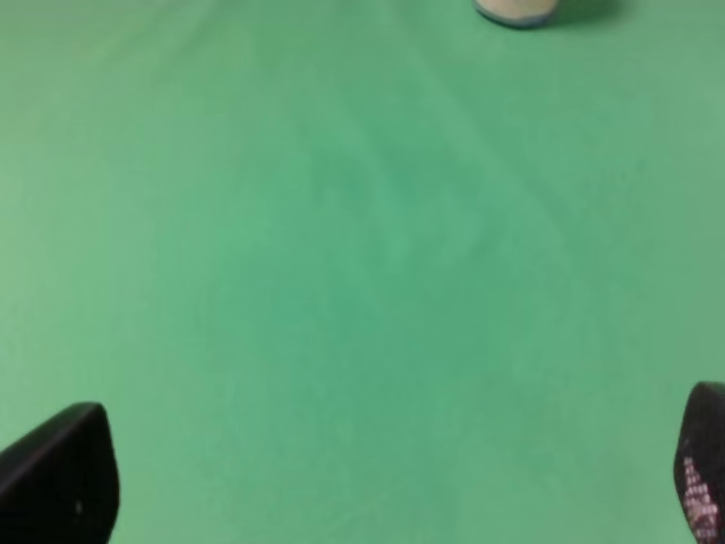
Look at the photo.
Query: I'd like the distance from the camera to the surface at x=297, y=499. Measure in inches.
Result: It's roughly 13.2 inches from the lens.
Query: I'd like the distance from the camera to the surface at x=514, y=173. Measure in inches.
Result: It's roughly 17.2 inches from the lens.
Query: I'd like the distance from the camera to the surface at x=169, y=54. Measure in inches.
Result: It's roughly 19.5 inches from the lens.
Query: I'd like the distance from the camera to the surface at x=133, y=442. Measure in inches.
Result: It's roughly 13.8 inches from the lens.
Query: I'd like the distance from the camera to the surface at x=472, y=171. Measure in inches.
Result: It's roughly 17.2 inches from the lens.
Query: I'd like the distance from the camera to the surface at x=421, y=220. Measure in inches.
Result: It's roughly 16.5 inches from the lens.
